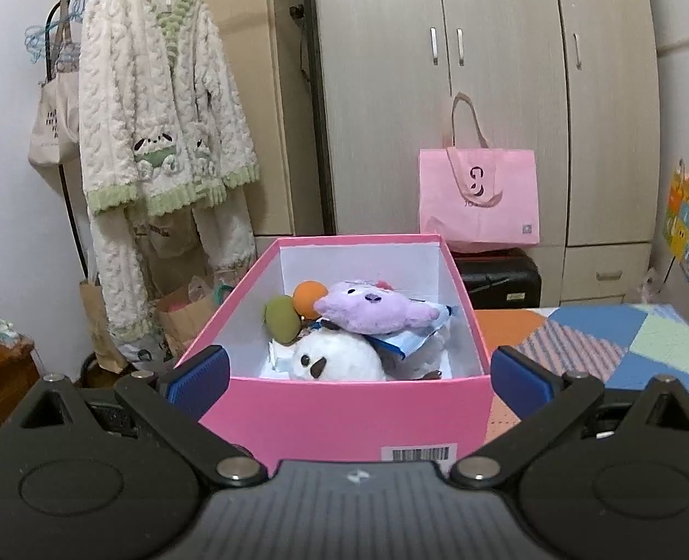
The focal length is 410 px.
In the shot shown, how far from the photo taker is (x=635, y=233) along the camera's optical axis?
1.067 metres

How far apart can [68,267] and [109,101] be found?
816 mm

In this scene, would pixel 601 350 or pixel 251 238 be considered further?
pixel 251 238

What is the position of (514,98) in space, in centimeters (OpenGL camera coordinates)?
(46.7, 49.4, -97.7)

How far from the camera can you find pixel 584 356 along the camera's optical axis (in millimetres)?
392

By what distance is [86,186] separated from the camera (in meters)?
0.747

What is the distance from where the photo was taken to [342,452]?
0.827ft

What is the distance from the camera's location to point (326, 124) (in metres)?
1.083

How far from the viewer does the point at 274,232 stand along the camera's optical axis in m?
1.352

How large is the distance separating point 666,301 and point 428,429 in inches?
47.97

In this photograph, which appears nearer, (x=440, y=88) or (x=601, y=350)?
(x=601, y=350)

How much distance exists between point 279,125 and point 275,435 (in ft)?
3.698

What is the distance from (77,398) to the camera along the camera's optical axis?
3.15 inches

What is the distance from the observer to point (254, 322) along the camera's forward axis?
40.6 centimetres

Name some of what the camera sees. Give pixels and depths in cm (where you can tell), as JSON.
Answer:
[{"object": "orange ball", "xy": [309, 295]}, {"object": "purple plush", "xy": [373, 306], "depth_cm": 34.8}, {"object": "white plush", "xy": [334, 356], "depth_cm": 34.1}, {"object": "pink box", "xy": [345, 417], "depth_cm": 23.9}, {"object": "green ball", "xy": [280, 318], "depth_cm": 42.8}, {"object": "fluffy robe", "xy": [161, 157], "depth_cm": 88.3}]

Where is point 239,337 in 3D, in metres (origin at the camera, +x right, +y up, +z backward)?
(-0.096, -0.053, -0.362)

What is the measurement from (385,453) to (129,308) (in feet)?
2.852

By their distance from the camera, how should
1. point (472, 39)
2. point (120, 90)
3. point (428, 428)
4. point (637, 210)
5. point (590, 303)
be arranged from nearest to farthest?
point (428, 428) < point (120, 90) < point (472, 39) < point (637, 210) < point (590, 303)
